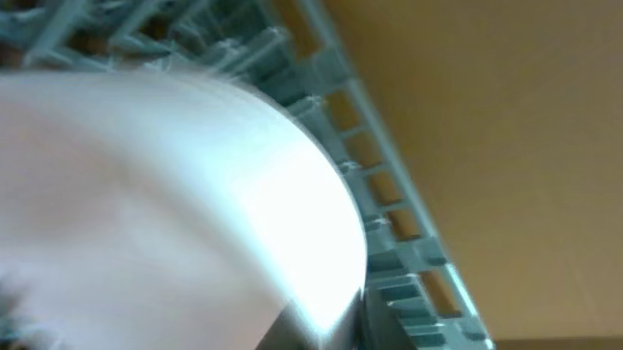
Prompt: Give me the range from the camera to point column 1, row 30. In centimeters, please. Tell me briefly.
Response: 20.9 cm from the camera.

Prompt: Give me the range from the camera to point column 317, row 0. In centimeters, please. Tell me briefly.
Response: 32.1 cm from the camera.

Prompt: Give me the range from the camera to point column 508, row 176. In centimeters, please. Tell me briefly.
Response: 33.6 cm from the camera.

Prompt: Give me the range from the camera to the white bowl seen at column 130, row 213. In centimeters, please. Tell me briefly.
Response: 14.5 cm from the camera.

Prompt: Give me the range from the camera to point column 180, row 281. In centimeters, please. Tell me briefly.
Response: 14.4 cm from the camera.

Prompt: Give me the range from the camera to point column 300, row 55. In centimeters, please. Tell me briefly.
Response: 33.9 cm from the camera.

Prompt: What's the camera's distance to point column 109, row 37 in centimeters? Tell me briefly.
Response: Its depth is about 25.4 cm.

